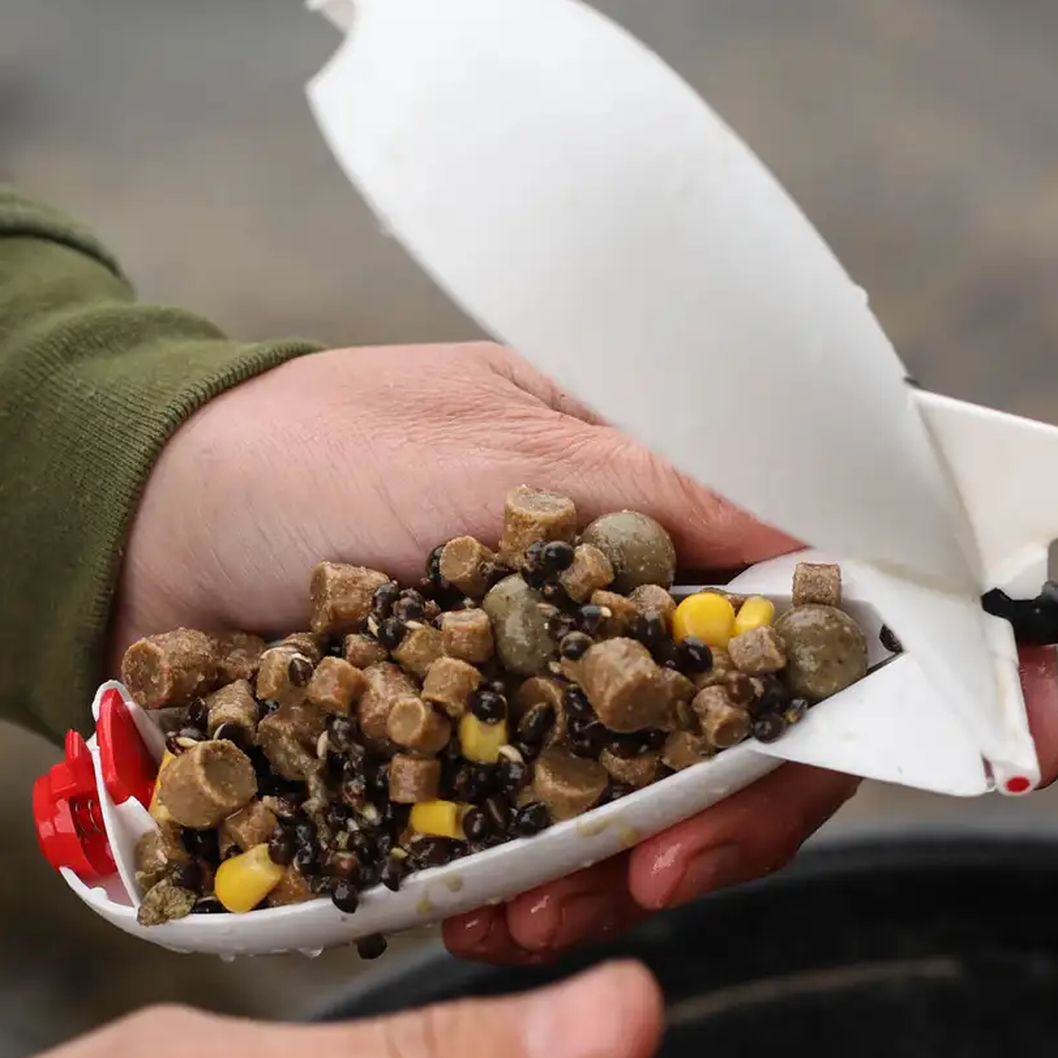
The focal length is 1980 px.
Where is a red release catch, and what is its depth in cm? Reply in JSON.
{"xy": [72, 814], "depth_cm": 38.5}
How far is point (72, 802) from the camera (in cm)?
38.5
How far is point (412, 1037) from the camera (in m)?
0.282
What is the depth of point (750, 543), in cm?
38.6
